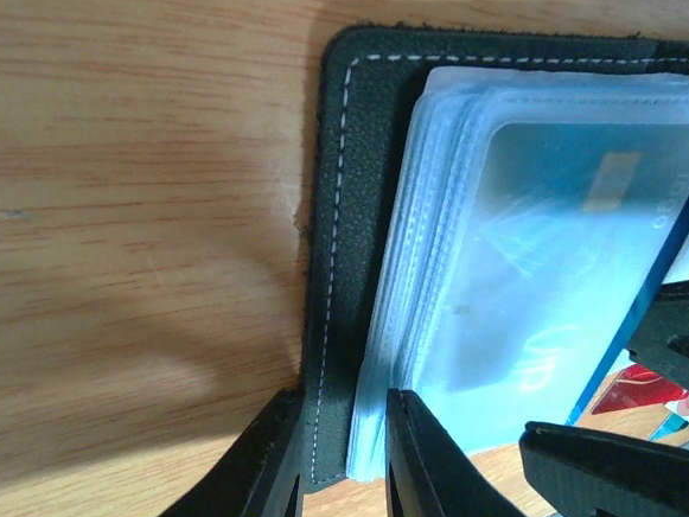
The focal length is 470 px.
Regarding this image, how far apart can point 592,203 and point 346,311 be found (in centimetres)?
4.7

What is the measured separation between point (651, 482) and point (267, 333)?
0.208 feet

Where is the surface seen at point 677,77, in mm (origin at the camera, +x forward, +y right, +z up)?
(80, 58, 32)

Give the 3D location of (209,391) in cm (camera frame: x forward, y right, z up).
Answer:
(8.4, -2.5, -2.4)

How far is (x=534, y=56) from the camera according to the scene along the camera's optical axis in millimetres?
68

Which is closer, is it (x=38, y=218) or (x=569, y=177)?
(x=38, y=218)

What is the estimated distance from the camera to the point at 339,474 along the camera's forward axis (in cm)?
11.3

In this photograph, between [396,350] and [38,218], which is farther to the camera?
[396,350]

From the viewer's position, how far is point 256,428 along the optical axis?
0.075m

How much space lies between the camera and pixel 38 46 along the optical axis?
46 mm

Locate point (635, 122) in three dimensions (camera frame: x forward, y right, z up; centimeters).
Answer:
(7.4, 4.7, 2.2)

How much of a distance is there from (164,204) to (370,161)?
2.9cm

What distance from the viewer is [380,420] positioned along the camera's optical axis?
0.327 feet

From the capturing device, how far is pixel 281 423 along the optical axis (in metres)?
0.077

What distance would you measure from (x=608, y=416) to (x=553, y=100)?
188 mm

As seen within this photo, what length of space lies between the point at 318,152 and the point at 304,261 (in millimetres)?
20

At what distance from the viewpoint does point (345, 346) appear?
8.7 centimetres

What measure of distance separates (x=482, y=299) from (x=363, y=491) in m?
0.081

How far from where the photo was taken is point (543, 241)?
0.082 metres

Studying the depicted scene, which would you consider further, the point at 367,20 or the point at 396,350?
the point at 396,350

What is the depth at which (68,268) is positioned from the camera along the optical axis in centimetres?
6.0
